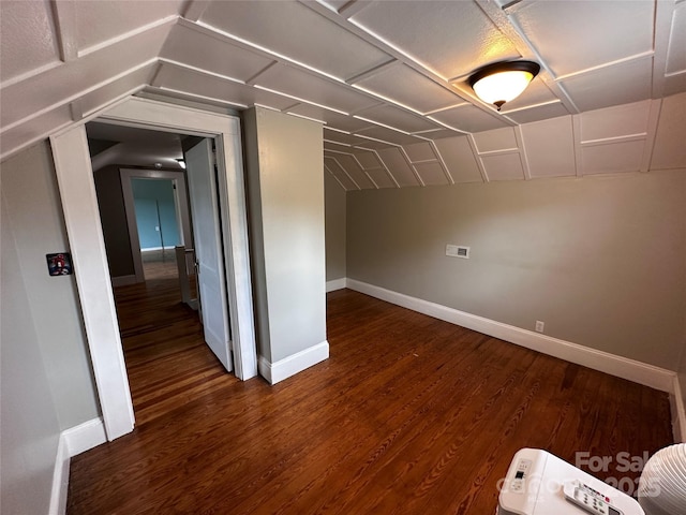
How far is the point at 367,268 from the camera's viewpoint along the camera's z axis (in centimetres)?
465

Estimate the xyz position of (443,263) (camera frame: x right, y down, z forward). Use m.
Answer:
(1.30, 0.08, 3.61)

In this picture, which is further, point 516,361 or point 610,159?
point 516,361

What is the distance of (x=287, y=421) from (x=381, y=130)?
248 cm

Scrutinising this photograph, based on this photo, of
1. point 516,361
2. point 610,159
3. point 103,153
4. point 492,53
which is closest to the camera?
point 492,53

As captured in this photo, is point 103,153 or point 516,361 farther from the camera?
point 103,153

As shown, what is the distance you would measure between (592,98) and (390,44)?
1.48 meters

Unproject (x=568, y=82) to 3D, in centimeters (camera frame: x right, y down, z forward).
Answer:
(124, -96, 152)

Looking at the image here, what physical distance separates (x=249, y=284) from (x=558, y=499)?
215cm

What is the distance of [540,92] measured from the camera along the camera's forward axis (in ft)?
5.46

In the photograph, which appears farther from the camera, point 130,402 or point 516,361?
point 516,361

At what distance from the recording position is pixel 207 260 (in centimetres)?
259

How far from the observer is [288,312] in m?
2.43

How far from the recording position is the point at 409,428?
1.95 metres

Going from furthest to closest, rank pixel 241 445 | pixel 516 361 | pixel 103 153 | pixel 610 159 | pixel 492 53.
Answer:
pixel 103 153 → pixel 516 361 → pixel 610 159 → pixel 241 445 → pixel 492 53

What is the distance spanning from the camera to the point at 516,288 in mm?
3025

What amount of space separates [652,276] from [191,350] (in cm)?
429

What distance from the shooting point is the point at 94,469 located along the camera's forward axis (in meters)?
1.64

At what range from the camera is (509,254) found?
3031 mm

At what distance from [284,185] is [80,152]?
1192 millimetres

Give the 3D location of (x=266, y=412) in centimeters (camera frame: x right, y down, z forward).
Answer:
(-58, 116, 209)

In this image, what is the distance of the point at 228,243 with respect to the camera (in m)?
2.21

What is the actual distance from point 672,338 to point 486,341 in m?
1.41
